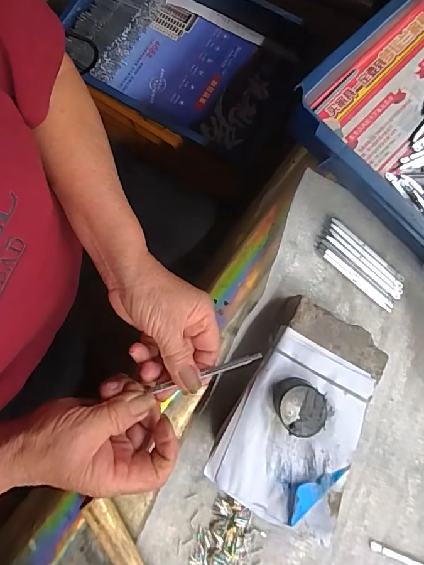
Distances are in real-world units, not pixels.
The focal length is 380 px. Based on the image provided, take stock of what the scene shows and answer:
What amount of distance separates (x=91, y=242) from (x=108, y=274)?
0.102 ft

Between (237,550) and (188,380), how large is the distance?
18.7 centimetres

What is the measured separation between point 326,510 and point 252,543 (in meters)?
0.087

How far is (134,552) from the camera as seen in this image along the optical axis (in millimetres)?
401

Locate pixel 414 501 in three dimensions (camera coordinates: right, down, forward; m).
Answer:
(0.175, 0.177, 0.424)

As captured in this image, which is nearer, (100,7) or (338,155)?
(338,155)

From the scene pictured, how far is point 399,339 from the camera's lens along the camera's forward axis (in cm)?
41.7

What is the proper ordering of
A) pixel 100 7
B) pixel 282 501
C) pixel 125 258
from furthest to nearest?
pixel 100 7 → pixel 282 501 → pixel 125 258

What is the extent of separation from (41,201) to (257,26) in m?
0.580

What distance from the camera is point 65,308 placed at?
1.290 ft

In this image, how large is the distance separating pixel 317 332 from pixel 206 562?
0.735 ft

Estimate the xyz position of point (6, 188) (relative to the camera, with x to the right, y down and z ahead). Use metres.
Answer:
(-0.134, -0.063, 0.225)

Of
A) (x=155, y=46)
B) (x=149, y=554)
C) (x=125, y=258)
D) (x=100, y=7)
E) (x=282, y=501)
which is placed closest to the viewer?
(x=125, y=258)

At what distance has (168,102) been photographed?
630 millimetres

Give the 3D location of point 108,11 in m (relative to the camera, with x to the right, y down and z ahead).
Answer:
(-0.185, -0.481, 0.549)

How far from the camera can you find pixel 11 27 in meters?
0.230

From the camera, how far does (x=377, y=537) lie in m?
0.423

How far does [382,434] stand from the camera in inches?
16.50

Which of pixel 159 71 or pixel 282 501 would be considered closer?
pixel 282 501

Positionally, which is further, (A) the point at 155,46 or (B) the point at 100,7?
(A) the point at 155,46

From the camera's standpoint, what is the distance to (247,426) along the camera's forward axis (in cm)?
37.1

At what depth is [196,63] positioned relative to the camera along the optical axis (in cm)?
62.3

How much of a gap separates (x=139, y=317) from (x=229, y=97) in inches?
19.61
